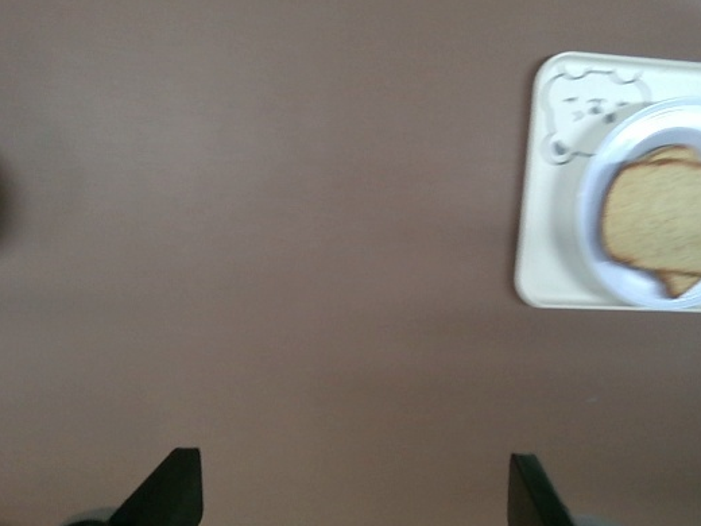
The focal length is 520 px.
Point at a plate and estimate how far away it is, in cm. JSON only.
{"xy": [669, 123], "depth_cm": 55.6}
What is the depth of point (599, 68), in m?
0.540
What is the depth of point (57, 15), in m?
0.486
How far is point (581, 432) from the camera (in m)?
0.617
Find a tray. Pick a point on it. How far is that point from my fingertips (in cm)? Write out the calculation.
Where the fingertips would meet: at (356, 481), depth ≈ 16.4 cm
Tray: at (553, 244), depth ≈ 57.2 cm
Forward = object depth − fingertip depth = 57.2 − 16.4 = 40.8 cm
Right of the fingertips ≈ 19.0 cm
Down from the fingertips ≈ -10.5 cm
Straight-line distance = √(forward² + right² + down²) = √(40.8² + 19.0² + (-10.5)²) = 46.2 cm
